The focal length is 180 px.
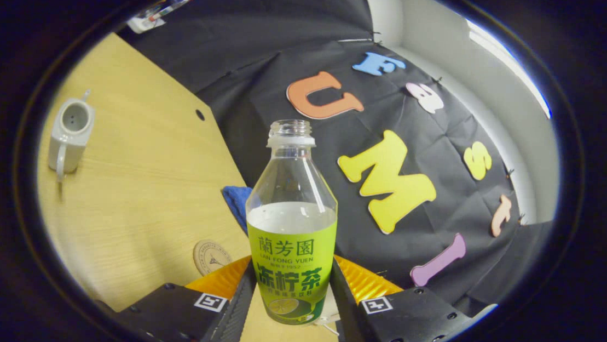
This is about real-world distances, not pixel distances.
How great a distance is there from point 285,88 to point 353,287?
2.910 ft

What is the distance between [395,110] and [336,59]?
55.8 cm

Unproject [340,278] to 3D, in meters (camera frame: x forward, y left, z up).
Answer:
(0.093, -0.025, -0.079)

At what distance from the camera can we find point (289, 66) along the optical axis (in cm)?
83.8

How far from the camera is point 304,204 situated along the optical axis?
95mm

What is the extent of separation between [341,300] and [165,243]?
260 millimetres

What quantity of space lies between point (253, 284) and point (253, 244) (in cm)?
4.1

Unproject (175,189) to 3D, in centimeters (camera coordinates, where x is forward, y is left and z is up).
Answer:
(29.0, 26.5, -4.0)

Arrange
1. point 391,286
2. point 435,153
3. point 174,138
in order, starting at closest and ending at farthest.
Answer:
point 391,286 → point 174,138 → point 435,153

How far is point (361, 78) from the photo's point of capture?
2.643ft

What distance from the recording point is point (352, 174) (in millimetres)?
599

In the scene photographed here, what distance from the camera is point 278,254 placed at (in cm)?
8.7

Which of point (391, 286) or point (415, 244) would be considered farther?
point (415, 244)

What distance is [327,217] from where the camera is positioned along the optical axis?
0.321 ft

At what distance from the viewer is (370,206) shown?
0.552m

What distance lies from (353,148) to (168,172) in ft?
1.950

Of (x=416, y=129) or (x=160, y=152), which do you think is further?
(x=416, y=129)

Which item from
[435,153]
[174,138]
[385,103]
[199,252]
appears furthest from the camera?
[385,103]

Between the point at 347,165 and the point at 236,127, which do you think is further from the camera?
the point at 236,127

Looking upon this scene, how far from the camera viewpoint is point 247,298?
79 mm

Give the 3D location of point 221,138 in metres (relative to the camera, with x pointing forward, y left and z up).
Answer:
(0.685, 0.348, 0.161)

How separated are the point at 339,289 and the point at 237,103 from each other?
2.882 ft

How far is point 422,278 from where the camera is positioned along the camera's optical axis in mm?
407
